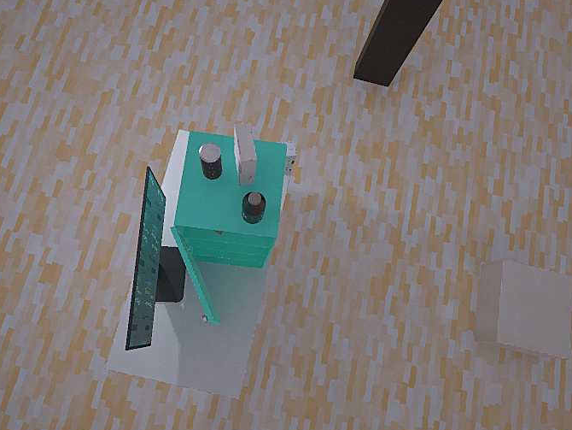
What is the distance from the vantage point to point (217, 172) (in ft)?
3.746

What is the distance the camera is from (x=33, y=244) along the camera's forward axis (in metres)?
2.514

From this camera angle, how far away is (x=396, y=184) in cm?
287.3

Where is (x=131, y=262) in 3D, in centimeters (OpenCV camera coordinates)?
(-91.5, 28.4, 255.1)

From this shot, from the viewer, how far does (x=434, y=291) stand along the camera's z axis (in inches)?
106.92

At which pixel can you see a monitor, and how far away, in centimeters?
(149, 268), 141.6 centimeters

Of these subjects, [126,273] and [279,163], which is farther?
[126,273]

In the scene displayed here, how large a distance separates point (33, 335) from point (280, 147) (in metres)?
2.009

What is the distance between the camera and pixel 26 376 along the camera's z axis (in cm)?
233.2

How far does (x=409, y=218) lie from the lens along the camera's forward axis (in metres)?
2.821

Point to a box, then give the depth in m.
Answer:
[245,153], 1.027 m

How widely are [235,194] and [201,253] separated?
488 millimetres

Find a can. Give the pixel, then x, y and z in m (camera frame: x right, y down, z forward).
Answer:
(211,161), at (-0.183, -0.132, 1.061)

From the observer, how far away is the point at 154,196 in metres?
1.434

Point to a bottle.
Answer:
[253, 207]

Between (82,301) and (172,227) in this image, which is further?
(82,301)

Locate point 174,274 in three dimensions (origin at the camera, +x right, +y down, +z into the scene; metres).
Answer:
(-0.443, 0.237, 1.711)

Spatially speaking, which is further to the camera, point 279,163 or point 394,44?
point 394,44

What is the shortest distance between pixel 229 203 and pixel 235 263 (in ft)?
2.048

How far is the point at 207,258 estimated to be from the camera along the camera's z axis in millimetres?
1746

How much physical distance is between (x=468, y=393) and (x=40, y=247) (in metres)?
2.665
